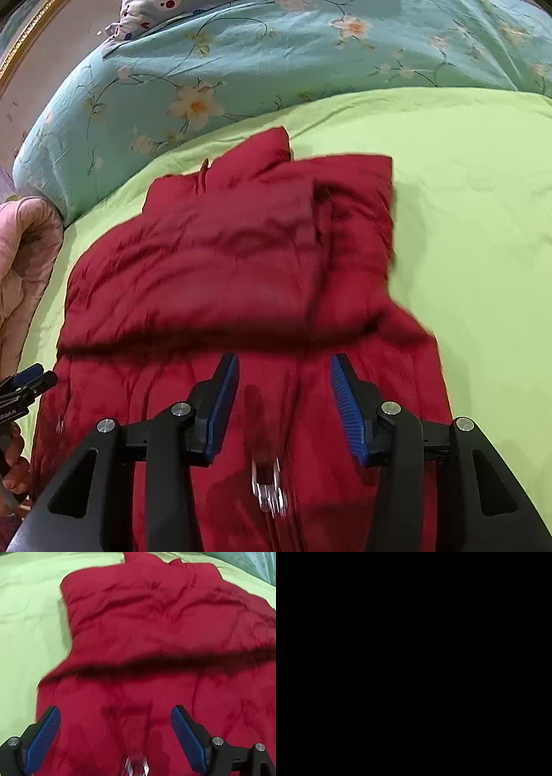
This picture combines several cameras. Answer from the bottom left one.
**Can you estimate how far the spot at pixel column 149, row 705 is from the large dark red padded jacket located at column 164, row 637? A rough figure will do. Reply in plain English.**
The vector from the large dark red padded jacket located at column 164, row 637 to the spot at pixel column 149, row 705 has a length of 7 cm.

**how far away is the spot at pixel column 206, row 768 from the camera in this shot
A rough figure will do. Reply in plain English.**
The camera is separated from the spot at pixel column 206, row 768 by 6 cm.

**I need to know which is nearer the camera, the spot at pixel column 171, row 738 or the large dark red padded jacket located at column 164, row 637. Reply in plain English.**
Of the spot at pixel column 171, row 738 and the large dark red padded jacket located at column 164, row 637, the camera is closer to the spot at pixel column 171, row 738.

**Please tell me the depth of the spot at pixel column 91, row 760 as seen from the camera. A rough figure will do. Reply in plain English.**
From where the picture was taken, the spot at pixel column 91, row 760 is about 11 cm away.

